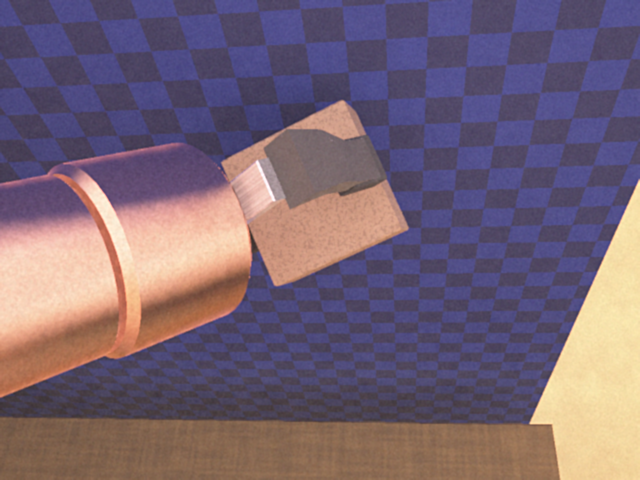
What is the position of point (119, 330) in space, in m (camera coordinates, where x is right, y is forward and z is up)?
(-0.067, 0.221, -0.030)

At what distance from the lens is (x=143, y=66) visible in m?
0.32

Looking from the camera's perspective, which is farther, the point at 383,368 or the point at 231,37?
the point at 383,368

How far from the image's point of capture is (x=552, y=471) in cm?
51.9

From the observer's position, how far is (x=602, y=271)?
4.234ft

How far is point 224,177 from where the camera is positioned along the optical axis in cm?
23.9

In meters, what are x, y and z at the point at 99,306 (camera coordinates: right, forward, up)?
(-0.068, 0.205, -0.021)

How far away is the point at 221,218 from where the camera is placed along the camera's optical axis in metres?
0.23

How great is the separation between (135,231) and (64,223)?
0.02m

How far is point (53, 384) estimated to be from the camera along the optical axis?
66.7cm

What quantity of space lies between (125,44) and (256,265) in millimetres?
193

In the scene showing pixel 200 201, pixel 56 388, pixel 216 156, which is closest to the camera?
pixel 200 201

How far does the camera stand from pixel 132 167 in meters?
0.23

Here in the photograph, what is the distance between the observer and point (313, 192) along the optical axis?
222 millimetres

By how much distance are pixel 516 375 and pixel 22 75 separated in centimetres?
46.2

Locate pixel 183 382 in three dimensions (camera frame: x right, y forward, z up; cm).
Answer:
(-13.3, 64.4, -13.9)

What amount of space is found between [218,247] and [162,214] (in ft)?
0.08

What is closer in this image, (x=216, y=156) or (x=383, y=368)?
(x=216, y=156)

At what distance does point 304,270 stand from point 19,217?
13.2 cm

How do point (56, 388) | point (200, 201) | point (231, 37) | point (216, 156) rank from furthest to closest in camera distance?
1. point (56, 388)
2. point (216, 156)
3. point (231, 37)
4. point (200, 201)

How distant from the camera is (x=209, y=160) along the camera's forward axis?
0.794 feet

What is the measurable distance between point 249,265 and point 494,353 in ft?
1.21

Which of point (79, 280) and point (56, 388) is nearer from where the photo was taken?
point (79, 280)
